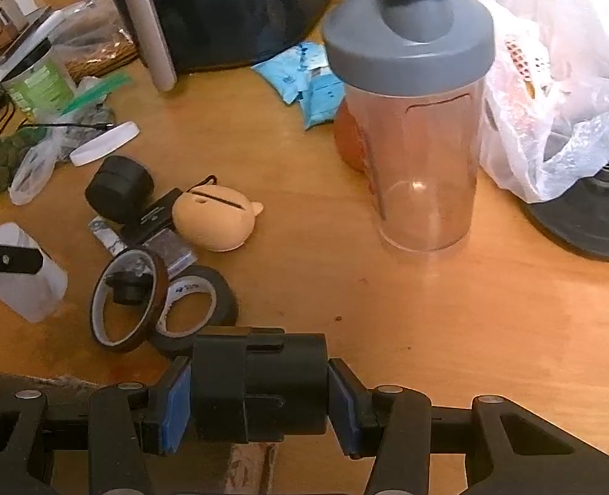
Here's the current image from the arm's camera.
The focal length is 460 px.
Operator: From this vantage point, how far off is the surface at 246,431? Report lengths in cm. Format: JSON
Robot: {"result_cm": 11.7}
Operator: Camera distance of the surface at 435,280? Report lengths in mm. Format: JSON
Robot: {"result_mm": 319}
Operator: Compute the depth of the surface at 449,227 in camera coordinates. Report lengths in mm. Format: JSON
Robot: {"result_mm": 298}
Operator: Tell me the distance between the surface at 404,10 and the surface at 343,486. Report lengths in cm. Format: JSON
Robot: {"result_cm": 25.3}
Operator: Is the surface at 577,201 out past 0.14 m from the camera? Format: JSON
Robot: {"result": true}
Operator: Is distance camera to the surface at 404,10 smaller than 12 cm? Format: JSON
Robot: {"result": false}
